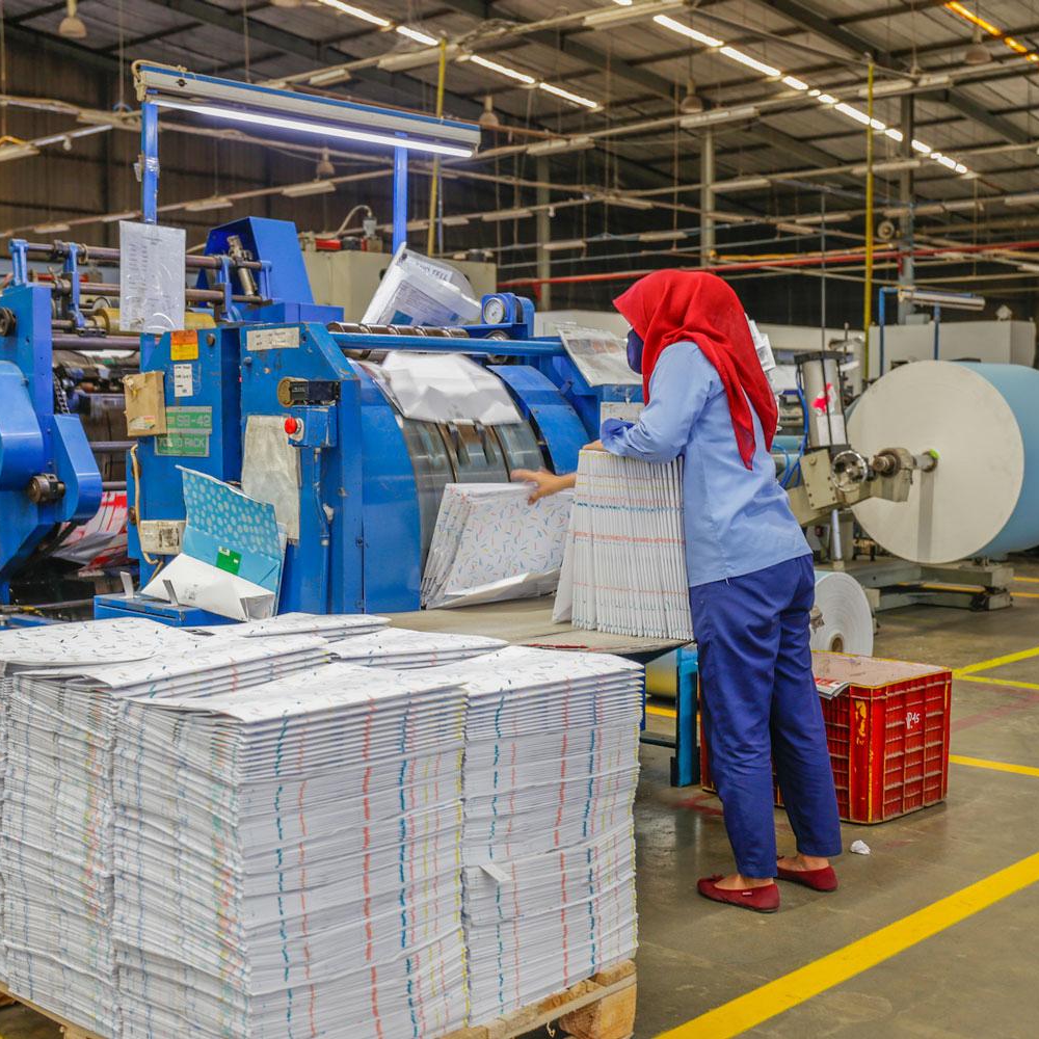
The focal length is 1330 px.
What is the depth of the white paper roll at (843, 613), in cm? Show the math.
Edge pixels: (843, 571), (843, 653)
Real size ≈ 37.5 cm
Size in the image = 653 - 571 = 82 px
Distance = focal length · real size / size in the image = 1330 · 37.5 / 82 = 608.2 cm
